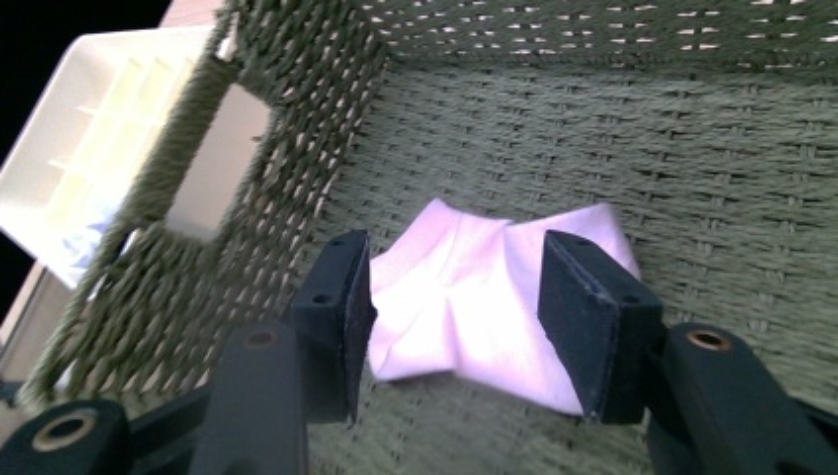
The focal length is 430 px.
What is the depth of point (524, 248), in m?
0.170
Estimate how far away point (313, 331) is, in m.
0.073
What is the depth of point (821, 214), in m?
0.163
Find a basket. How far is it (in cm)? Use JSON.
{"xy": [528, 109], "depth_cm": 23.6}
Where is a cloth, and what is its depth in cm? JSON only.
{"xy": [457, 272], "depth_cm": 21.7}
